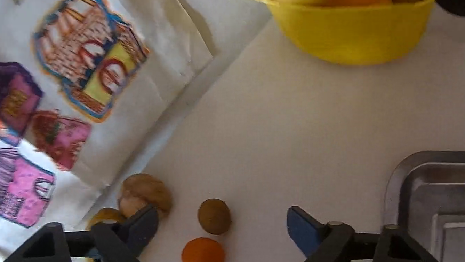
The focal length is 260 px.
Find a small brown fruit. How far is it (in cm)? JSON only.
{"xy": [214, 216], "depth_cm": 19.8}
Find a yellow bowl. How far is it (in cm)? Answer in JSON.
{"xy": [351, 30], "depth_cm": 16.4}
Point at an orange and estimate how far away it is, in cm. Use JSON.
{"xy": [203, 253], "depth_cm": 18.3}
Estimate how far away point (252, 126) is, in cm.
24.7
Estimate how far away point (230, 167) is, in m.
0.237
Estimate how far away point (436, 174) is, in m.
0.148
